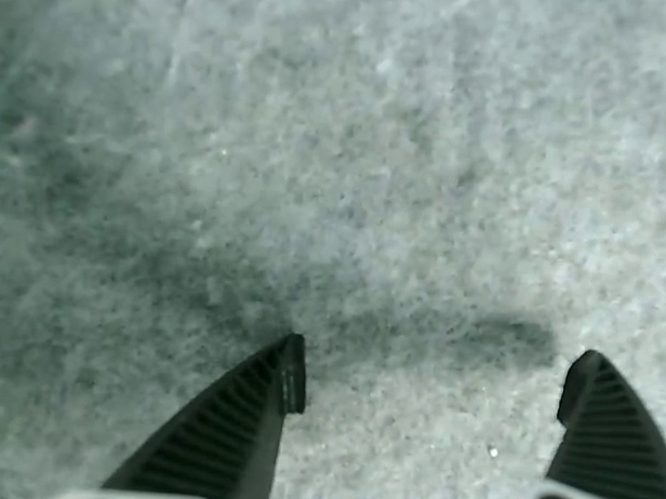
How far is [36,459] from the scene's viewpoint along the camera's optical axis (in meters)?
0.13

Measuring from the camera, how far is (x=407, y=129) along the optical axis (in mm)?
112

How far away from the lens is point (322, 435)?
12.6 centimetres

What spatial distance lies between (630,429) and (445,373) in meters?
0.04

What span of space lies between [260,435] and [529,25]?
0.339ft

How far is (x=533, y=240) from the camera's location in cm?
11.5

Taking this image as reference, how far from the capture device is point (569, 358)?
0.395 feet

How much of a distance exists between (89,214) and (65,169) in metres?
0.01

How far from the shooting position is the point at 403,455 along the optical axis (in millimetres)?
127

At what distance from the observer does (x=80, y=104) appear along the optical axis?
0.11m

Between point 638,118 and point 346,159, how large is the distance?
67mm

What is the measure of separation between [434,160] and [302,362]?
0.06 m

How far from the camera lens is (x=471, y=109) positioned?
0.11 metres

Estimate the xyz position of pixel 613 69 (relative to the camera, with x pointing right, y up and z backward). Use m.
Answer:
(0.063, 0.041, -0.109)

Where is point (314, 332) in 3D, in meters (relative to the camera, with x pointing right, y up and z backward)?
(-0.005, -0.021, -0.121)

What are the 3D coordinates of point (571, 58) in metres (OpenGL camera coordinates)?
(0.054, 0.043, -0.109)

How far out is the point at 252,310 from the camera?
120mm
